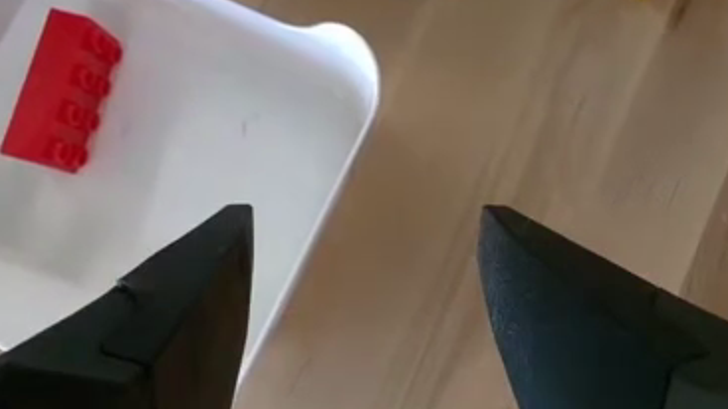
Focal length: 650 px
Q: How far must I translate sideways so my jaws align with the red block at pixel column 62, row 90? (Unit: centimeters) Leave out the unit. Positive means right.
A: -11.5
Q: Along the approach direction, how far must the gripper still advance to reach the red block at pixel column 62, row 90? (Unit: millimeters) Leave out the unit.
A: 154
